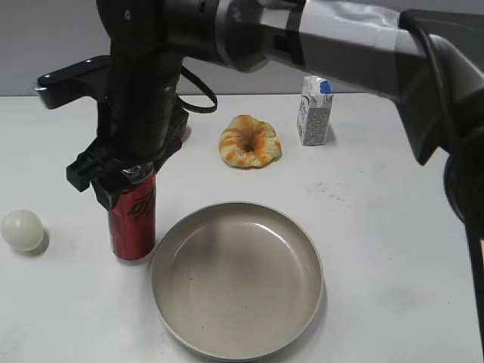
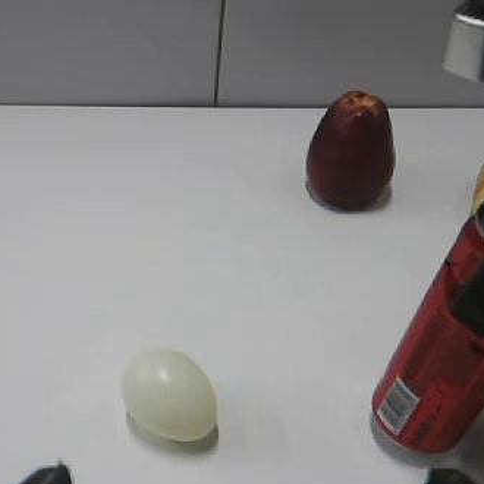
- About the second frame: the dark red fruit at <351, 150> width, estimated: 64 millimetres.
